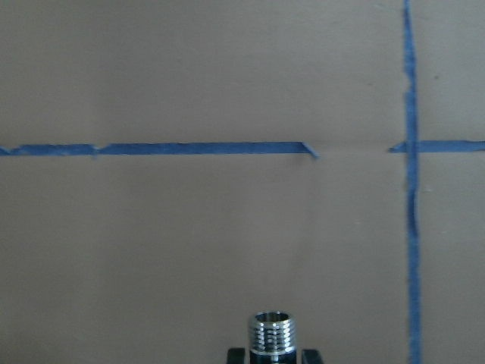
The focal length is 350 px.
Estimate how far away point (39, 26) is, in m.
0.307
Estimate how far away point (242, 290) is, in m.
0.302
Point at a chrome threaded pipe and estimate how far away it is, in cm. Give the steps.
Pixel: (271, 327)
Endpoints: (249, 337), (295, 337)
Size in pixels = 295 - 249 = 46 px
Physical size: about 2.0 cm
Distance from the camera = focal length * physical size / size in pixels = 350 * 2.0 / 46 = 15.2 cm
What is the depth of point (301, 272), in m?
0.299
